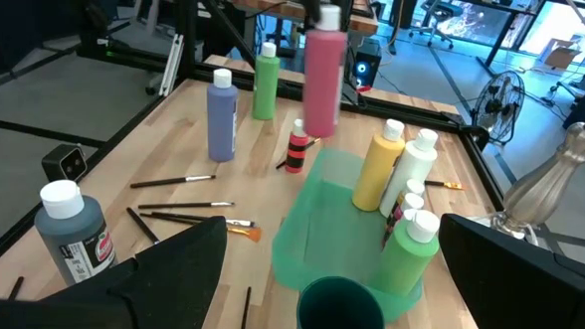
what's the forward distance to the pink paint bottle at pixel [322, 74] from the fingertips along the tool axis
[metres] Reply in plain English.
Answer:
Along the tool axis, the pink paint bottle at pixel [322, 74] sits beyond the tool tip by 0.318m.
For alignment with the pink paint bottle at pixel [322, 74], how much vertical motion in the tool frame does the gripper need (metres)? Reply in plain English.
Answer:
Seen from the wrist camera, the pink paint bottle at pixel [322, 74] sits off the gripper axis vertically, at 0.034m up.
